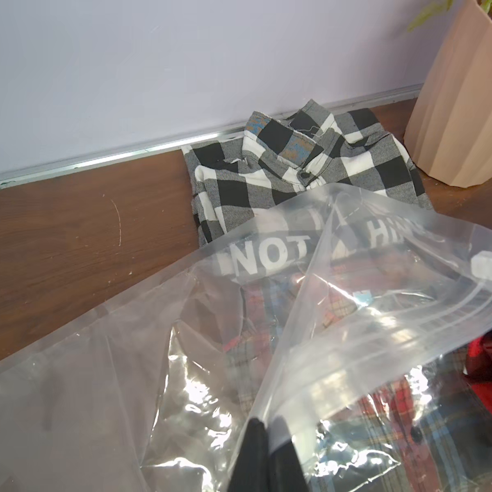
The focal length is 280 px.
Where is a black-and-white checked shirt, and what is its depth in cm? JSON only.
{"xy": [294, 154], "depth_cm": 38.1}
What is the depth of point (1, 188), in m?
0.359
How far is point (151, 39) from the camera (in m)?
0.314
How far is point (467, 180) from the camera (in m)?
0.410
